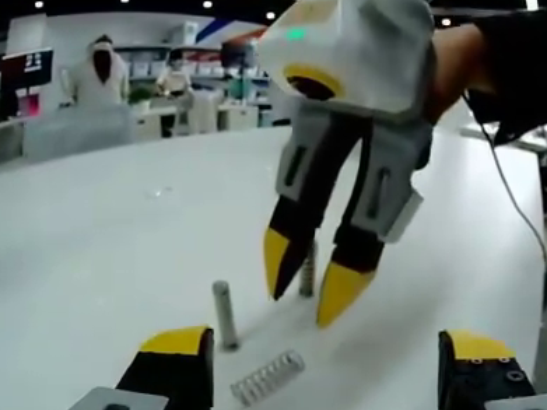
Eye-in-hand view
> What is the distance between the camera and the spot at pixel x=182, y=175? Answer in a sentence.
It's 65.2 centimeters away.
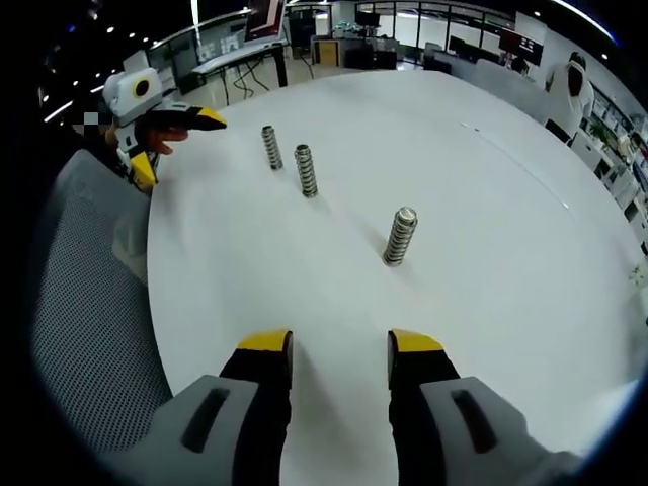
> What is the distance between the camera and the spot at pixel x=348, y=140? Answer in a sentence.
It's 29.2 centimeters away.
